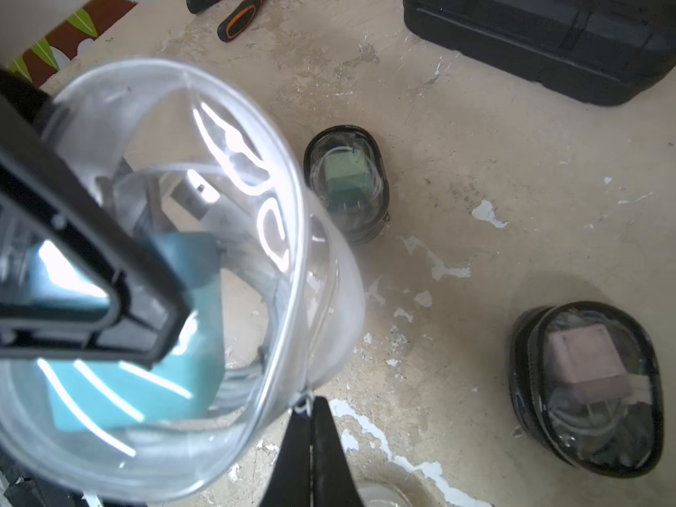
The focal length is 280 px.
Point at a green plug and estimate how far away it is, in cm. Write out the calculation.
Pixel: (347, 189)
Endpoints: (345, 151), (352, 208)
Size in the image = √((352 − 345)² + (208 − 151)²) = 57 px
Physical size ≈ 5.2 cm
Distance = focal length × physical size / size in the image = 280 × 5.2 / 57 = 25.5 cm
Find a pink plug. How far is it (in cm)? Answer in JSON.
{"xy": [586, 386], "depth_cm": 19.2}
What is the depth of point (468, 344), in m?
0.237
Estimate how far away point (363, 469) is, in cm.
22.3
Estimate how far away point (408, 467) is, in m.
0.219
